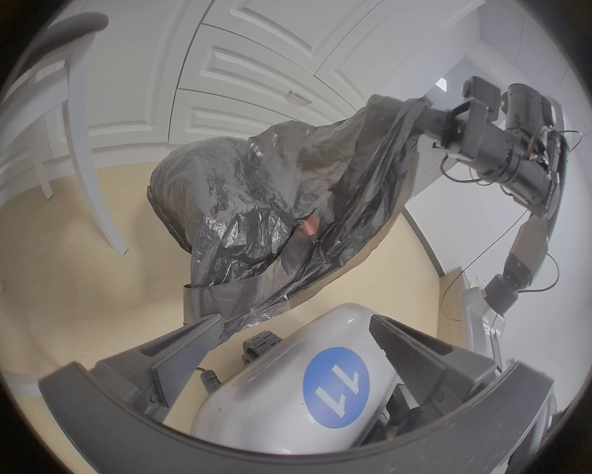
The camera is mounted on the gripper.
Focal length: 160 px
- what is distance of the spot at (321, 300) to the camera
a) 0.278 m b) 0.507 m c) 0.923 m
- b
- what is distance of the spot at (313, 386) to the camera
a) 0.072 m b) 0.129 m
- b
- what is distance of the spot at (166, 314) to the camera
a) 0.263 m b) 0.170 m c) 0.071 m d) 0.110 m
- a
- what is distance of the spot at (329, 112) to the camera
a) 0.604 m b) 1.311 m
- a
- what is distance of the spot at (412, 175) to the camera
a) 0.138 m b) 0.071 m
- a
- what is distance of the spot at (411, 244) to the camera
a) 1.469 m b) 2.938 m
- a
